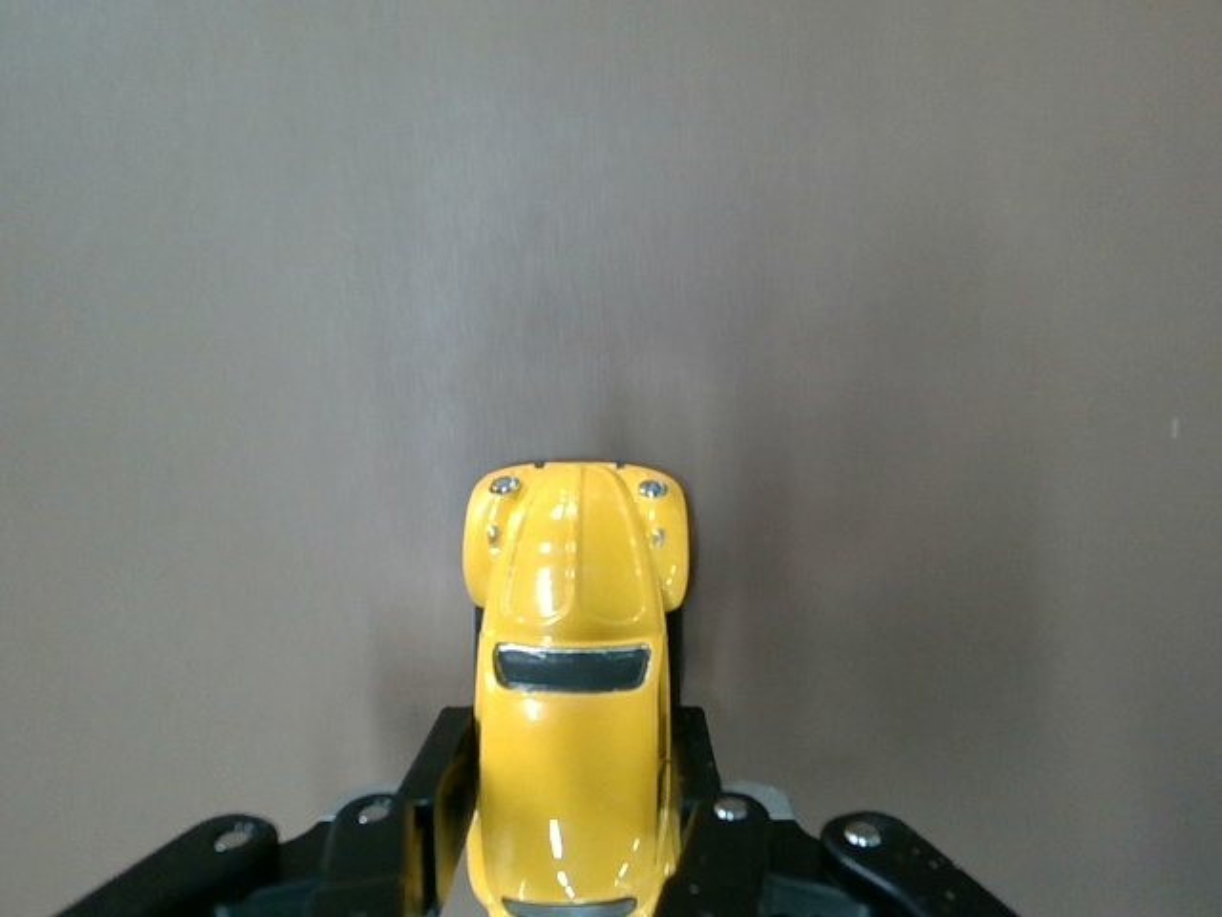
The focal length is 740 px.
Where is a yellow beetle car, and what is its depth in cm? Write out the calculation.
Pixel: (575, 545)
Endpoints: (476, 689), (669, 689)
Apparent span = 669 - 476 = 193 px
Real span ≈ 3.8 cm
Distance from the camera = focal length · real span / apparent span = 740 · 3.8 / 193 = 14.6 cm
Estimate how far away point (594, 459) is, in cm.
17.1
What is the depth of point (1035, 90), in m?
0.17
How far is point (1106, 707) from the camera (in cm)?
17.1
